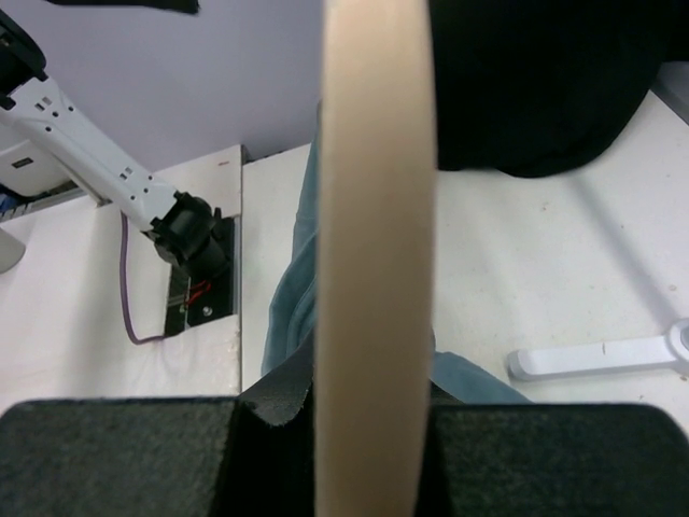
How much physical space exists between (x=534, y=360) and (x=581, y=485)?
477mm

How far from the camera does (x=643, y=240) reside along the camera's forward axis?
1.727ft

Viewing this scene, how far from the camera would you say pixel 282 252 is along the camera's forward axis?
670 millimetres

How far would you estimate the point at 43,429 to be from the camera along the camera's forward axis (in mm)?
33

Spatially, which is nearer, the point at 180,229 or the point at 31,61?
the point at 31,61

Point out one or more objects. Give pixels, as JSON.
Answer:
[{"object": "t-shirt", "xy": [289, 291]}, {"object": "hanger", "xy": [371, 269]}]

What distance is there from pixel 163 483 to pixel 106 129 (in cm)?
92.1

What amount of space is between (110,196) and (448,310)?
0.449 m

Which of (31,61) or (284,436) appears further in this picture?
(31,61)

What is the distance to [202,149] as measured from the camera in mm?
849

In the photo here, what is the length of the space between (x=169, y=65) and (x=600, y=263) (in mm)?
731

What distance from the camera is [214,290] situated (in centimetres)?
64.9

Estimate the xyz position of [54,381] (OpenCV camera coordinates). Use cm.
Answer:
(-45.5, 17.8, 63.7)

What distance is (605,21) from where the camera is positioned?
1.798ft

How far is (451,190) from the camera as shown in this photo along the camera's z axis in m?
0.653

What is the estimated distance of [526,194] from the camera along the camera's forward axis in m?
0.612

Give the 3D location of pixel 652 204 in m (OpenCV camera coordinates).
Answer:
(0.395, -0.080, 0.552)

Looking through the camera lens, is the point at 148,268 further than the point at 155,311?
Yes
